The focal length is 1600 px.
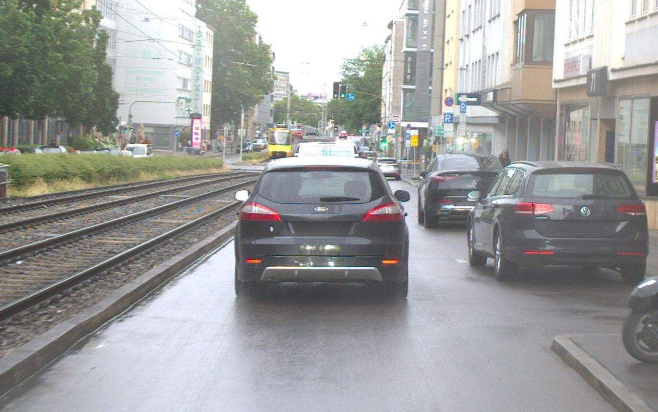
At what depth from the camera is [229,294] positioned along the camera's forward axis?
1573cm

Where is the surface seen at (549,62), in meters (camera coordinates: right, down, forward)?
(6.26, -4.03, 45.51)

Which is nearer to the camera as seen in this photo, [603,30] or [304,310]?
[304,310]

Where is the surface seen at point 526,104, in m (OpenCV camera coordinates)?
(6.53, -3.32, 53.09)

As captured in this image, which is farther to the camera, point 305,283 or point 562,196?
point 562,196

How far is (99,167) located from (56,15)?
2653 centimetres

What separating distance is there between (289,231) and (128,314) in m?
1.90

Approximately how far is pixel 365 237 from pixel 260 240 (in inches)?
40.3

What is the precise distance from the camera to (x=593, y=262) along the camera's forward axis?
18716 mm

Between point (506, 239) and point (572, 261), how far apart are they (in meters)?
0.86

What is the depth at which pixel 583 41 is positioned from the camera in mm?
43356

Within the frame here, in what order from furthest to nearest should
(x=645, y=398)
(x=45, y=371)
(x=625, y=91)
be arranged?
1. (x=625, y=91)
2. (x=45, y=371)
3. (x=645, y=398)

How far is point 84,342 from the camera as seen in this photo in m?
12.4

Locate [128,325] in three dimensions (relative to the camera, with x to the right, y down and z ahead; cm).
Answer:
(-179, 106, 1426)

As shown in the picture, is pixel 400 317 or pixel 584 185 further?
pixel 584 185

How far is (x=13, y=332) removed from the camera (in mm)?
13841

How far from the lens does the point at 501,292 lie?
17451 mm

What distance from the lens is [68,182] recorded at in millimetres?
46725

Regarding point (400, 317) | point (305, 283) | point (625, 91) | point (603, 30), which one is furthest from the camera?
point (603, 30)

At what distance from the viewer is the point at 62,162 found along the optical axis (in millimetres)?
48168

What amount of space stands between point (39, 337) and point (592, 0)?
107ft

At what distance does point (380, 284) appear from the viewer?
52.4 feet

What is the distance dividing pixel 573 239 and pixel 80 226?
42.3 ft
